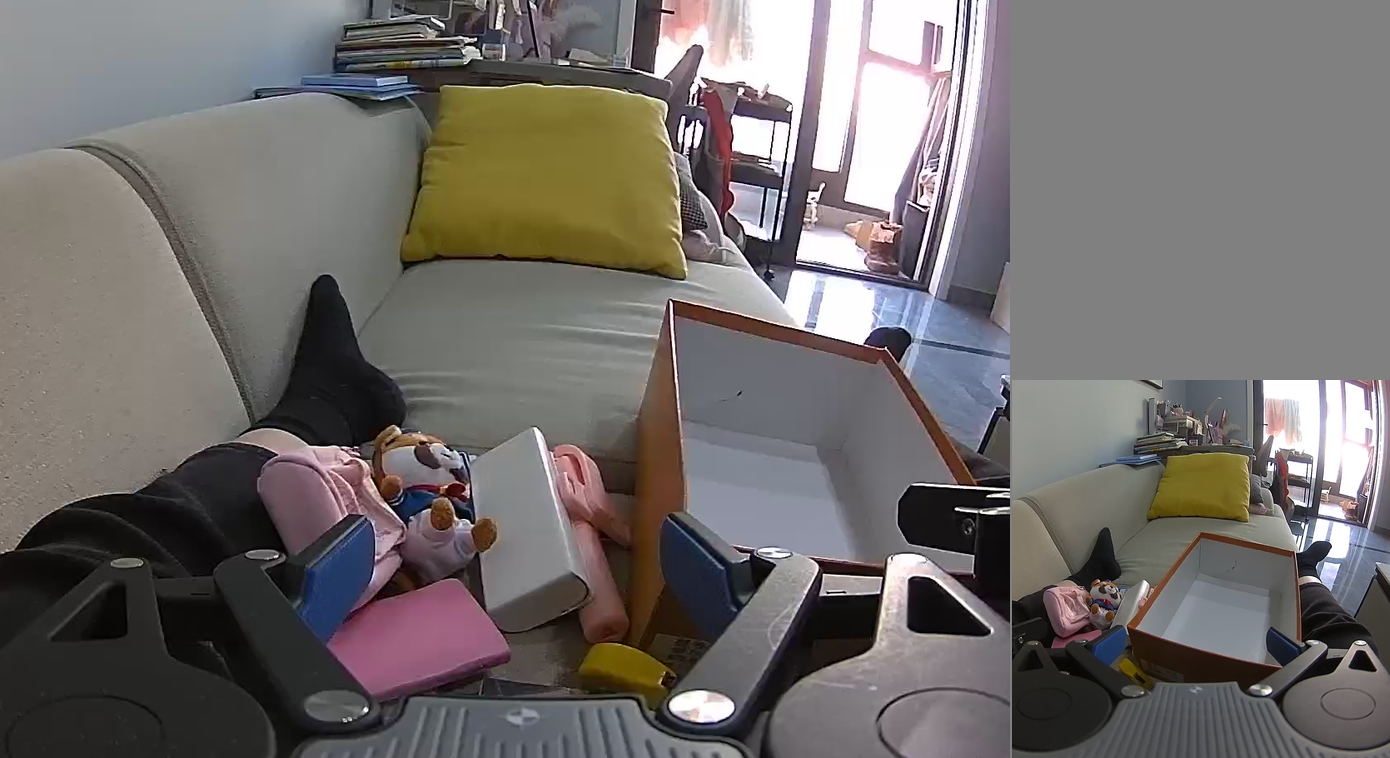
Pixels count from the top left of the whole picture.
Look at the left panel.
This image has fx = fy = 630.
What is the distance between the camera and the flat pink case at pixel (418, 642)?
30.6cm
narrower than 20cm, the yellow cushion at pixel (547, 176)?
nope
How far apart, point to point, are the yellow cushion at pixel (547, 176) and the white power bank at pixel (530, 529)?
73.5cm
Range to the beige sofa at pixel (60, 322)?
30.7cm
